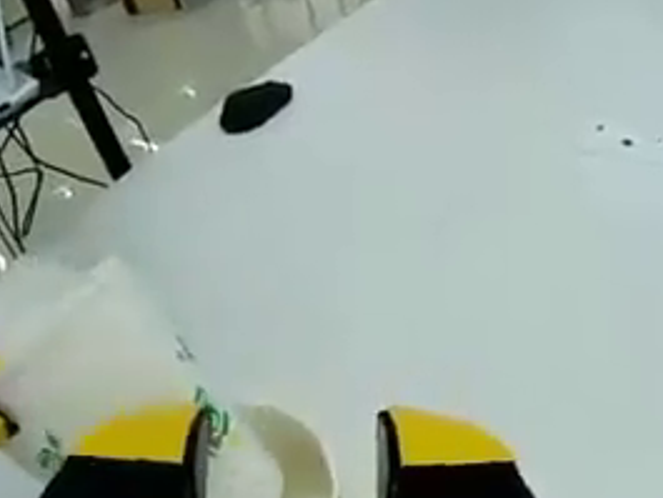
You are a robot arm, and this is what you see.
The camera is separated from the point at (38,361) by 98 mm.
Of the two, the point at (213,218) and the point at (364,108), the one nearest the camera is the point at (213,218).
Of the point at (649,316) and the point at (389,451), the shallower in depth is the point at (389,451).
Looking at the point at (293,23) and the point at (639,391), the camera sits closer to the point at (639,391).
